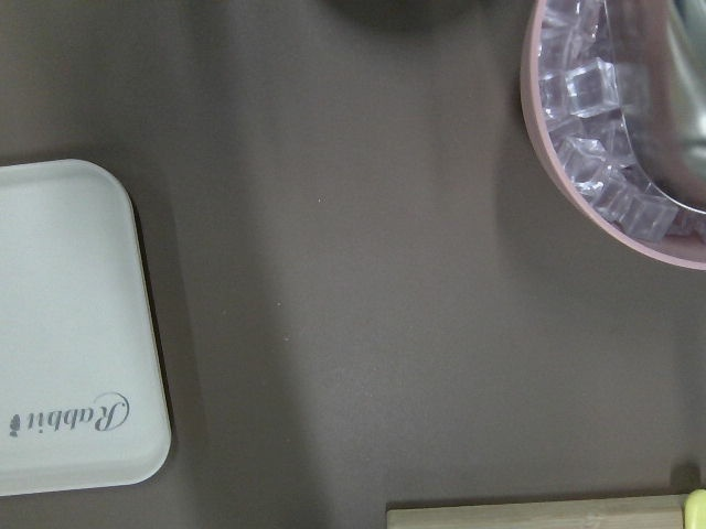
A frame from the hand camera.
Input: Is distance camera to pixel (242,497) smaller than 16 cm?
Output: No.
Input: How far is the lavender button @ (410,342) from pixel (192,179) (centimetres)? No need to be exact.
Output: I don't see any lavender button in this image.
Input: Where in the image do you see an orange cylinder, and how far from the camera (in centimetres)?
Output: No orange cylinder in view, so I can't say.
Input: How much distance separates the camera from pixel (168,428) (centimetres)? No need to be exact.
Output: 36 cm.
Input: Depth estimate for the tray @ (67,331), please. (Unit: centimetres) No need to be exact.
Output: 35 cm.
